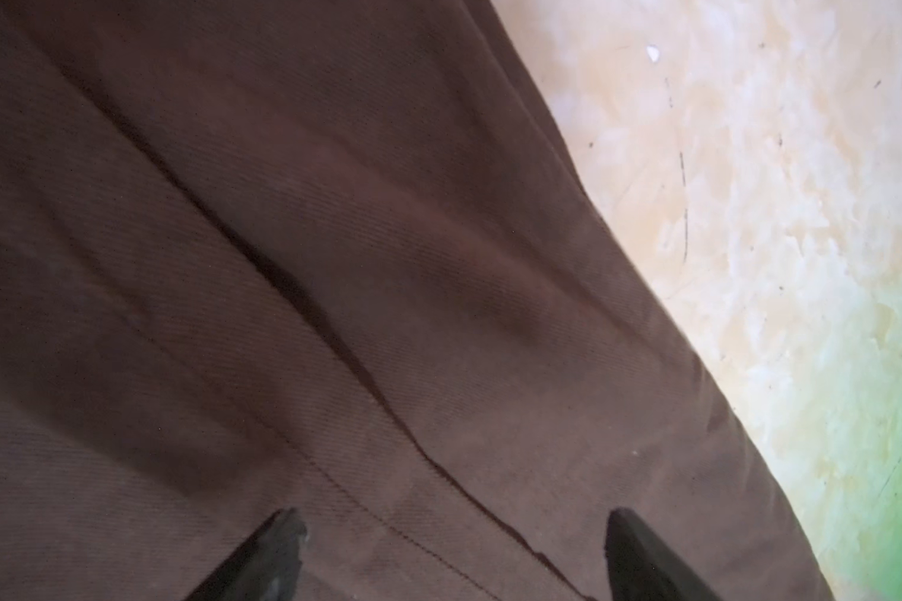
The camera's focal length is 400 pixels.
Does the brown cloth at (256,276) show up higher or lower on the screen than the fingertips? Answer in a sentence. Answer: The brown cloth at (256,276) is higher in the picture.
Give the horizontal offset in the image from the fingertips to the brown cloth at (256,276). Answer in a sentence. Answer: Seen from the wrist camera, the brown cloth at (256,276) is offset from the fingertips by 5.3cm left.
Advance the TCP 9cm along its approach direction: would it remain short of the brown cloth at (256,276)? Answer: no
